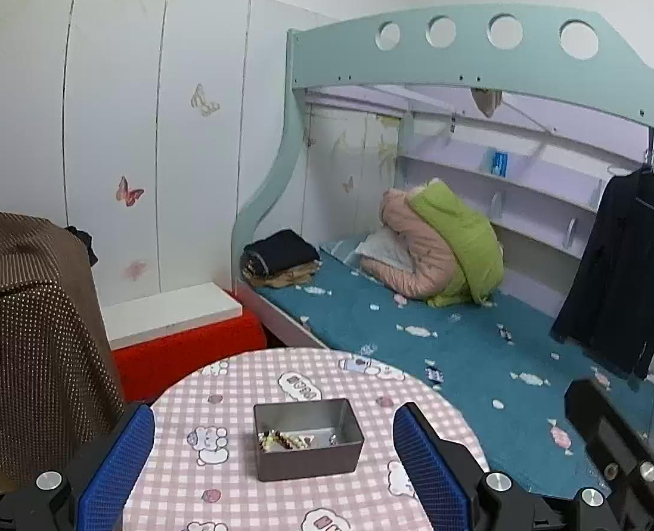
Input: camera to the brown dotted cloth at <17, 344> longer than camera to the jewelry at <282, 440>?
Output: Yes.
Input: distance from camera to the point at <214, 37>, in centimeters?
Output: 135.1
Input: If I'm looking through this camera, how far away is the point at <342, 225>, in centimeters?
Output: 219.7
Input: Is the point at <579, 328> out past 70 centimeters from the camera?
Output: Yes.
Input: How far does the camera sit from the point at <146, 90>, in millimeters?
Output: 1252
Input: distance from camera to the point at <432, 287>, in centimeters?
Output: 162.8
